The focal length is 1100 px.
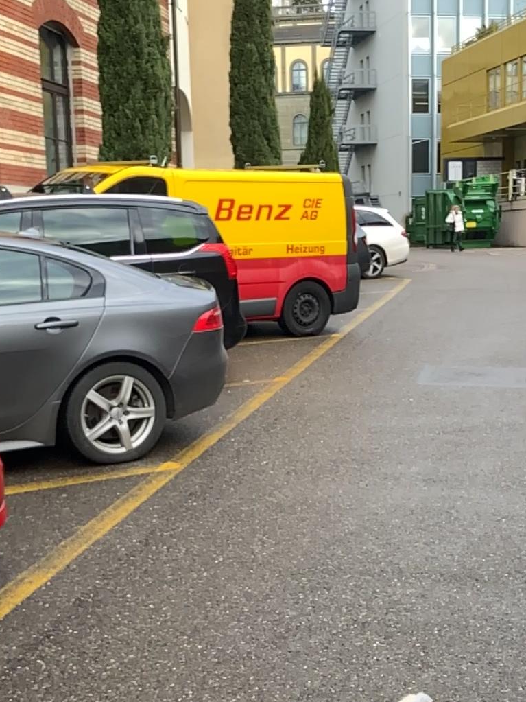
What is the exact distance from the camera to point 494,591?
4306mm

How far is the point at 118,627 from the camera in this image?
4031 millimetres

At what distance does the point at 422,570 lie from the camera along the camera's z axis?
4.56m

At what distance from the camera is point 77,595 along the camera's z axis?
435 centimetres

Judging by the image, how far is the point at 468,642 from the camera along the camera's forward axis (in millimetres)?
3830

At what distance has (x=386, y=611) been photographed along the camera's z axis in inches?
163
